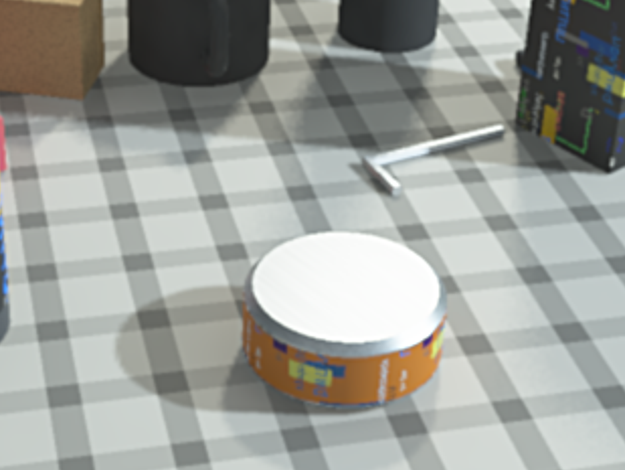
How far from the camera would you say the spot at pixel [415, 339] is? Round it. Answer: From the viewpoint of this photo, the spot at pixel [415, 339] is 61 cm away.
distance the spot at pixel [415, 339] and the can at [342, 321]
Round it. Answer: The direct distance between the spot at pixel [415, 339] and the can at [342, 321] works out to 3 cm.
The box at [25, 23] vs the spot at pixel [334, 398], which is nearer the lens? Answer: In the depth comparison of the box at [25, 23] and the spot at pixel [334, 398], the closer one is the spot at pixel [334, 398].
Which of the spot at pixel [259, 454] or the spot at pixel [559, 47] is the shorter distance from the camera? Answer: In the comparison between the spot at pixel [259, 454] and the spot at pixel [559, 47], the closer to the camera is the spot at pixel [259, 454].
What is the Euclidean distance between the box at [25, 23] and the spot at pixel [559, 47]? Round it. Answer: The direct distance between the box at [25, 23] and the spot at pixel [559, 47] works out to 28 cm.
